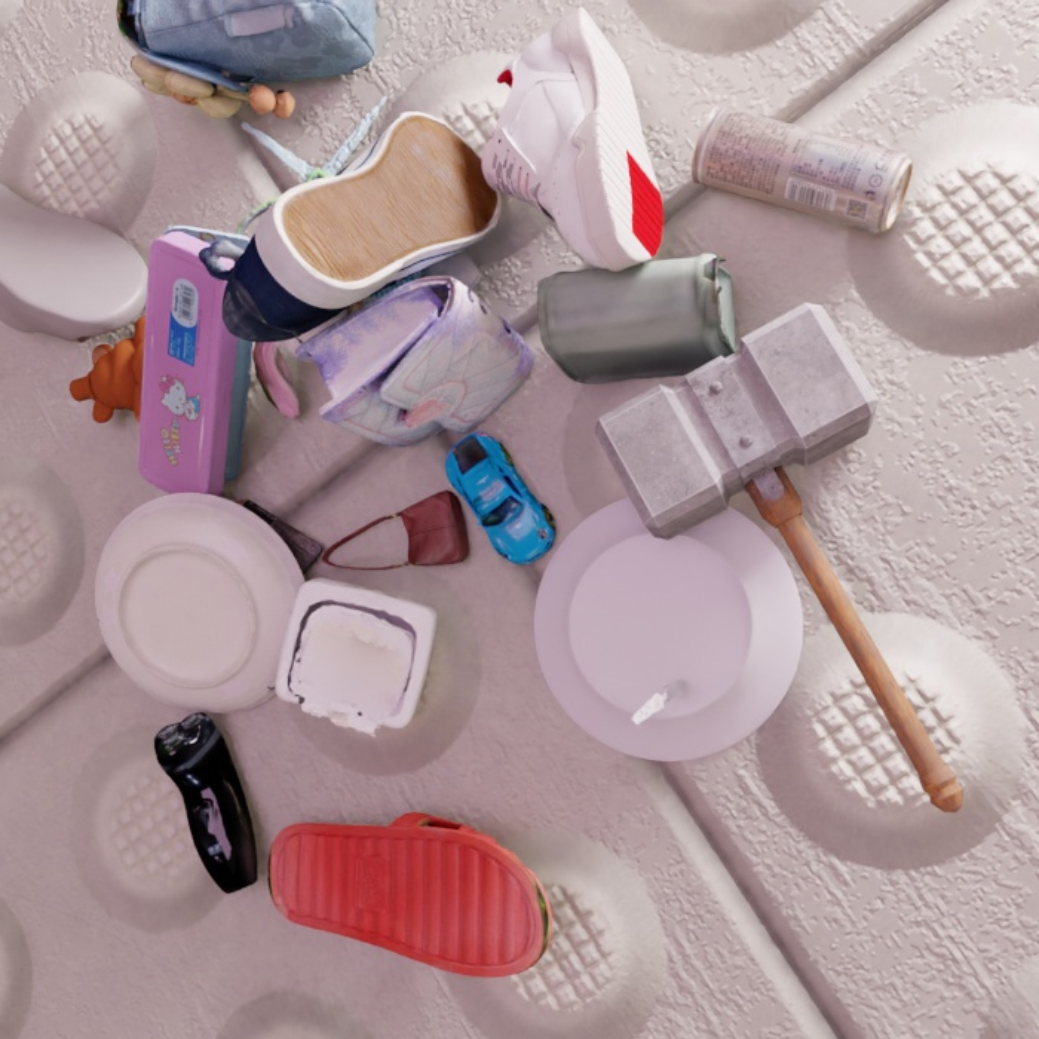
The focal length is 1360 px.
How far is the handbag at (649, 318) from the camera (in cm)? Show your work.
Opposite edges: (539, 332), (734, 311)
Actual size parallel to the image plane ≈ 13.3 cm
Size in pixels = √((734 - 539)² + (332 - 311)²) = 196 px
Distance from the camera = focal length × actual size / size in pixels = 1360 × 13.3 / 196 = 92.3 cm
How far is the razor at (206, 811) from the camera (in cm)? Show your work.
Opposite edges: (179, 721), (251, 885)
Actual size parallel to the image plane ≈ 13.9 cm
Size in pixels = √((251 - 179)² + (885 - 721)²) = 179 px
Distance from the camera = focal length × actual size / size in pixels = 1360 × 13.9 / 179 = 105.6 cm
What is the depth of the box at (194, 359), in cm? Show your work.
Opposite edges: (202, 228), (189, 492)
Actual size parallel to the image plane ≈ 20.0 cm
Size in pixels = √((202 - 189)² + (492 - 228)²) = 264 px
Distance from the camera = focal length × actual size / size in pixels = 1360 × 20.0 / 264 = 103.0 cm
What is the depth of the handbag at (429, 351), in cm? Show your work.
Opposite edges: (326, 421), (502, 319)
Actual size parallel to the image plane ≈ 14.3 cm
Size in pixels = √((502 - 326)² + (421 - 319)²) = 203 px
Distance from the camera = focal length × actual size / size in pixels = 1360 × 14.3 / 203 = 95.8 cm
